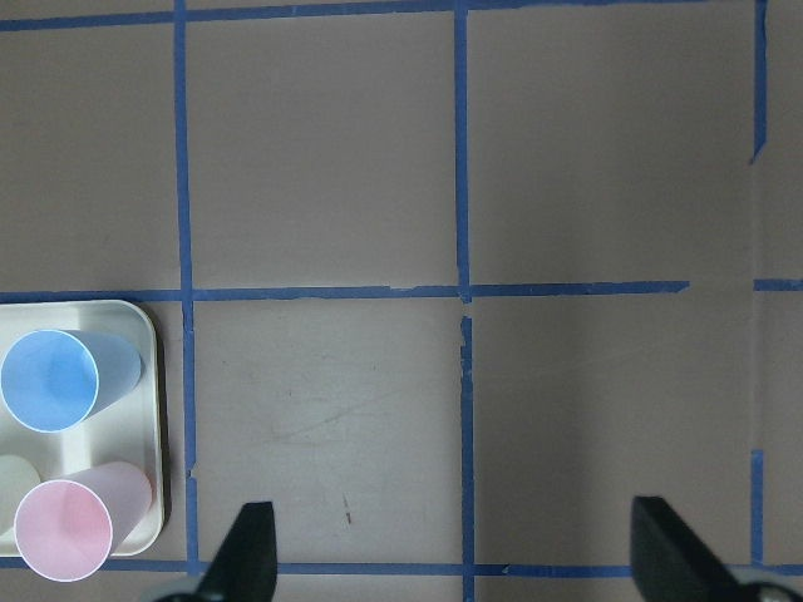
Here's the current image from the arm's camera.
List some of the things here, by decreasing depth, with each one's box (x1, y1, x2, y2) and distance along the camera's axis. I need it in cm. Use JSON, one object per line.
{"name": "white tray", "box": [0, 300, 164, 557], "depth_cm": 50.6}
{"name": "blue cup", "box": [0, 330, 142, 433], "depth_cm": 47.2}
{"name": "pink cup", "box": [15, 462, 153, 582], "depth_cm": 47.0}

